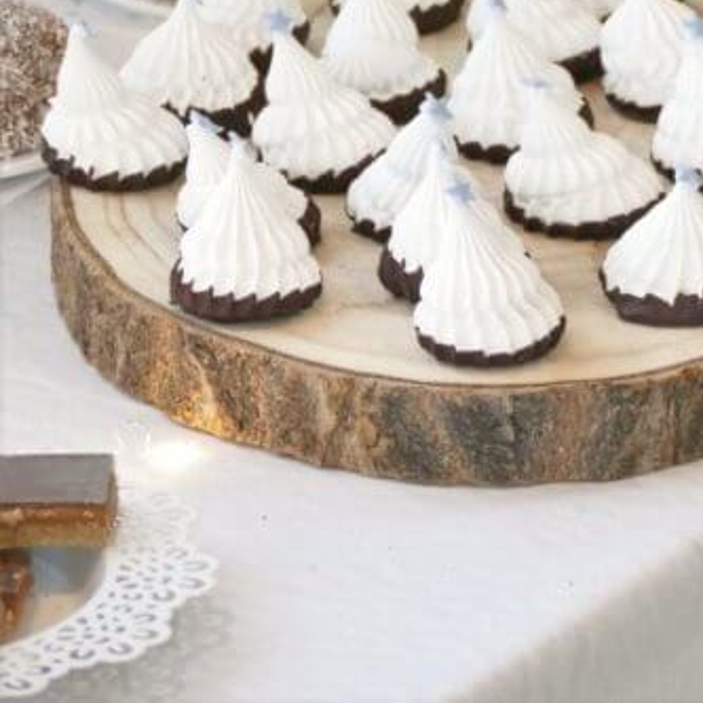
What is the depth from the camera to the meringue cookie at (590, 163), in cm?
174.0
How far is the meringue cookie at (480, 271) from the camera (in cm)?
168.2
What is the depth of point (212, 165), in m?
1.722
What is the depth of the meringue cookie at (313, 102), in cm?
176.3
